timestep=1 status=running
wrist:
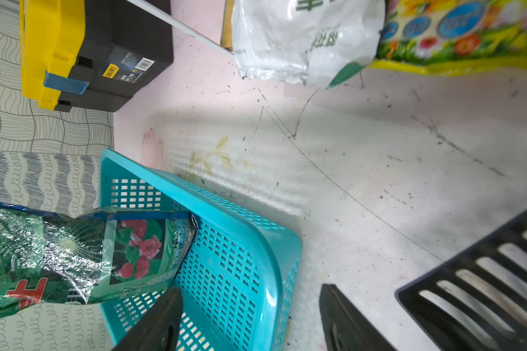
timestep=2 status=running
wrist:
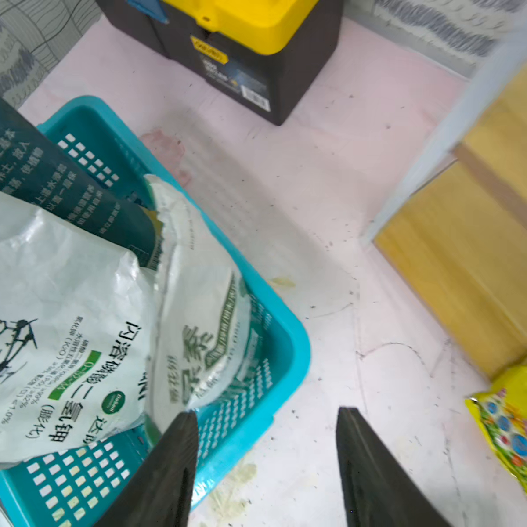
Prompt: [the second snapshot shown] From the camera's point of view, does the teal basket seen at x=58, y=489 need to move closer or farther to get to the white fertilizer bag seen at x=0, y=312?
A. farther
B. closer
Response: B

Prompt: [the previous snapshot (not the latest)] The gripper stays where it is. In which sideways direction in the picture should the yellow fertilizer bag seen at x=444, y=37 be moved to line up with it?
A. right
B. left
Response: B

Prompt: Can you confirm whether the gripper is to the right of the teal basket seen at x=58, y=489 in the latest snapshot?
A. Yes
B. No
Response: A

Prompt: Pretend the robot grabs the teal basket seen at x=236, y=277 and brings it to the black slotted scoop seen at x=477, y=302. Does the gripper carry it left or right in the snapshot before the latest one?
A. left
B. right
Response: B

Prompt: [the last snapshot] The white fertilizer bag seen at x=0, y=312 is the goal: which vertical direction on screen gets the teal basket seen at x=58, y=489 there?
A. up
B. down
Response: A

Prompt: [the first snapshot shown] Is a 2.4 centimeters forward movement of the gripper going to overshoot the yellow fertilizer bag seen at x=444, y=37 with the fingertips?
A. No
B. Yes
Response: A

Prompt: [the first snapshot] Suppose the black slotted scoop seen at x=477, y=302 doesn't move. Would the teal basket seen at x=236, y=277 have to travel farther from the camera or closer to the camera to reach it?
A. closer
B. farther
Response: A

